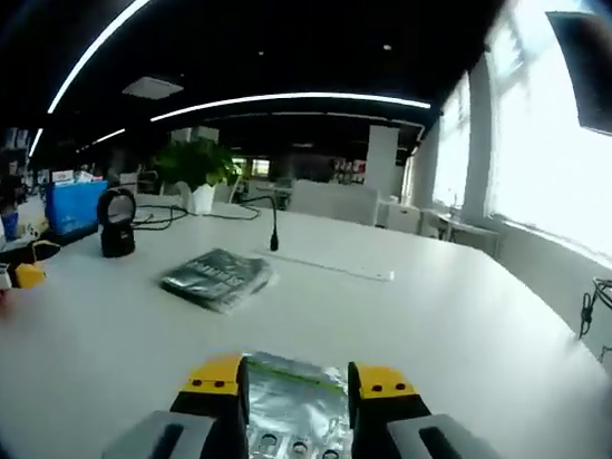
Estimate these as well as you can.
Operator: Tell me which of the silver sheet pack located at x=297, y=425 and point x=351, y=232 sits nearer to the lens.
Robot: the silver sheet pack located at x=297, y=425
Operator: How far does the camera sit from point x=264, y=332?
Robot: ~23.3 centimetres
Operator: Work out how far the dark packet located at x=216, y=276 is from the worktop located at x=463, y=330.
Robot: ~36.3 centimetres
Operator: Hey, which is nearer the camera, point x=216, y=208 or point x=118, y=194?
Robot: point x=118, y=194
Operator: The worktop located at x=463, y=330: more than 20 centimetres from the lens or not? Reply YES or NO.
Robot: YES
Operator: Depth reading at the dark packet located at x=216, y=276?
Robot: ~32.3 centimetres
